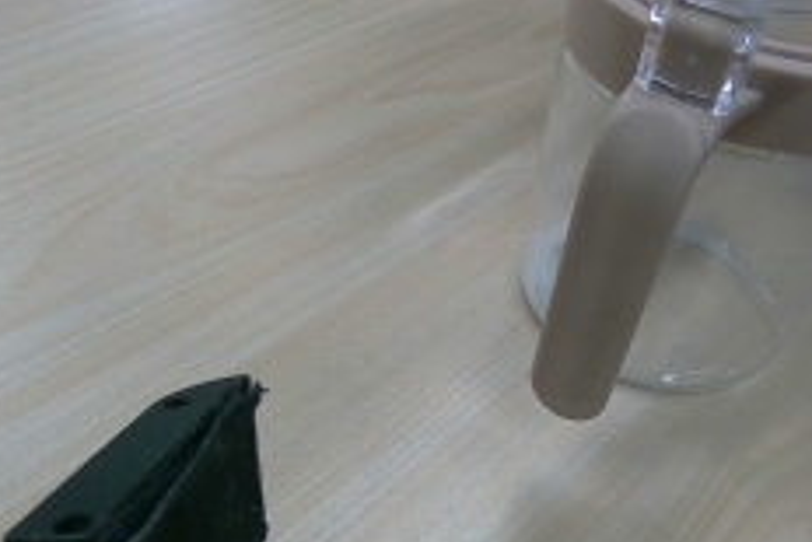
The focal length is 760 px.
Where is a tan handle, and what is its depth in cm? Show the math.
Pixel: (652, 152)
Endpoints: (574, 213), (661, 257)
Size in the image = sqrt((661 - 574)^2 + (257 - 213)^2) = 97 px
Real size ≈ 1.7 cm
Depth = focal length * real size / size in the image = 760 * 1.7 / 97 = 13.3 cm
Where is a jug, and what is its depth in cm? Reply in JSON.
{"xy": [761, 54], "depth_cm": 13.0}
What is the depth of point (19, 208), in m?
0.220
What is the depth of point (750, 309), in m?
0.179
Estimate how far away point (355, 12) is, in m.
0.321
